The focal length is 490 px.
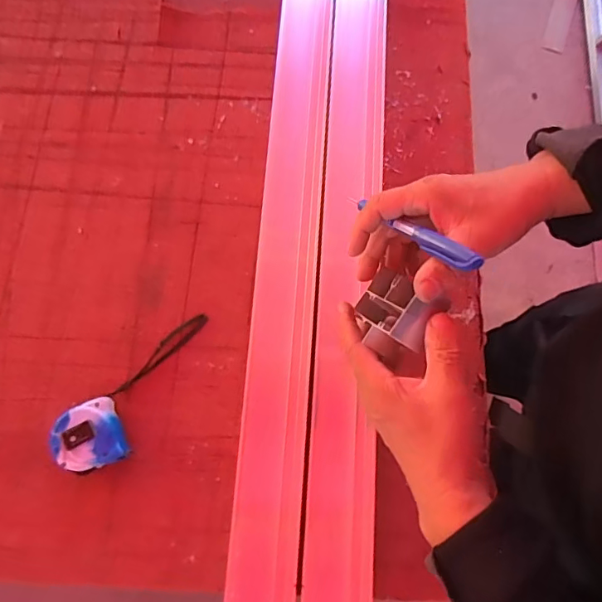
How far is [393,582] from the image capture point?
1.708ft

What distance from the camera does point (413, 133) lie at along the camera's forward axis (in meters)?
0.637

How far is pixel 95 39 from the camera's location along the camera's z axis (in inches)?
27.31

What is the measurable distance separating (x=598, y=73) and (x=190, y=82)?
4.466ft

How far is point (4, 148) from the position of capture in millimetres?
657

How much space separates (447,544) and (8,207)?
0.627 metres

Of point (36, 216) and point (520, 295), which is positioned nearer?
point (36, 216)

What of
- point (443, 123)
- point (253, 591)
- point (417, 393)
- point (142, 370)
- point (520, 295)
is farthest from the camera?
point (520, 295)

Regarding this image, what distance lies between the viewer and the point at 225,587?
515 millimetres

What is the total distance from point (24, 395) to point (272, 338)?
0.944ft

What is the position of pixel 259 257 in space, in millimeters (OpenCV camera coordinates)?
(-50, -54, 608)

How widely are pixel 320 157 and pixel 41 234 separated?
0.363 metres

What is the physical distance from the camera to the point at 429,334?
0.344m

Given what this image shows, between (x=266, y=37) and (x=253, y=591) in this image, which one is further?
(x=266, y=37)

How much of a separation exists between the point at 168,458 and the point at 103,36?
573 millimetres

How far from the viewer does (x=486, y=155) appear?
4.628 ft

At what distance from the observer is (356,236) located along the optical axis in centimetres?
37.4

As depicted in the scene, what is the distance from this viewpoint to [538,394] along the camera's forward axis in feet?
1.420

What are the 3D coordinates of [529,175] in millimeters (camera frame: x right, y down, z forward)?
(163, -90, 340)

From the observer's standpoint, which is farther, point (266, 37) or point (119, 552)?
point (266, 37)

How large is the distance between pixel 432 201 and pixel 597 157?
0.110 m

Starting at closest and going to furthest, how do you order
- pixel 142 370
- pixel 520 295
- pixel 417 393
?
pixel 417 393, pixel 142 370, pixel 520 295

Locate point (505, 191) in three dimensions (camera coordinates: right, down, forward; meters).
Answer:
(0.144, -0.077, 0.337)
